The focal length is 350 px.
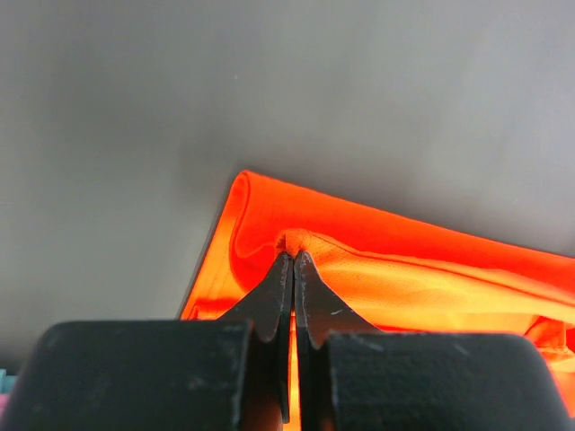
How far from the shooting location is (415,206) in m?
0.255

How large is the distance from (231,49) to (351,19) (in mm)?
69

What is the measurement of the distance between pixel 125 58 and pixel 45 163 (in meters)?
0.061

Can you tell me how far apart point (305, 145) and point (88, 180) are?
115 millimetres

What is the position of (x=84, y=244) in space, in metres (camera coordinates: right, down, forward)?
(-0.106, 0.015, 0.179)

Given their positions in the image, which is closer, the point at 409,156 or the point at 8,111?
the point at 8,111

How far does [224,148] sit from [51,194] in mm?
85

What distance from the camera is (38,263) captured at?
0.173m

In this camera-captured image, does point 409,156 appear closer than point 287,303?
No

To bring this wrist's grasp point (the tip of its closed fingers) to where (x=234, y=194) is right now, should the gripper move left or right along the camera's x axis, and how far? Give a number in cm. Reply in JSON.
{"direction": "left", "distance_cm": 3.3}

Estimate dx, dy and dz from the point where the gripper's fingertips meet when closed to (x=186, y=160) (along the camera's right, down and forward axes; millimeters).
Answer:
(-56, -48, 33)

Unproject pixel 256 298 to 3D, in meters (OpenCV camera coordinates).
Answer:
(-0.010, 0.022, 0.094)

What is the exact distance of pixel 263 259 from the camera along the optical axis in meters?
0.177

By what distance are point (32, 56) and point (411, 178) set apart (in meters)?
0.219

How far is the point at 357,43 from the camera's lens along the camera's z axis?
0.196 m

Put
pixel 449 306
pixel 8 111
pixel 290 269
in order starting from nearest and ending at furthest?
pixel 290 269
pixel 8 111
pixel 449 306

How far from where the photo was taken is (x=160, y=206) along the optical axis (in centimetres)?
18.6

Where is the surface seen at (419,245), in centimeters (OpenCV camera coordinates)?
(8.8, 2.0, 24.3)

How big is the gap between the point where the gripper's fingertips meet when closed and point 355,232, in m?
0.077

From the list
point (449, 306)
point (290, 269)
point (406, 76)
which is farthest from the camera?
point (449, 306)

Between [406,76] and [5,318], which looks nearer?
[5,318]

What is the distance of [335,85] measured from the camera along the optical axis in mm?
199

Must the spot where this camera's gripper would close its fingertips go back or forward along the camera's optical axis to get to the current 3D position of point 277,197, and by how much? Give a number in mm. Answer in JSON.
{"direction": "forward", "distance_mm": 43}

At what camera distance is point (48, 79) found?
14.9 cm

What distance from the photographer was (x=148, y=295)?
0.662 feet

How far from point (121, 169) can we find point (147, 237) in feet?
0.128

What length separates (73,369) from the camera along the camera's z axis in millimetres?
32
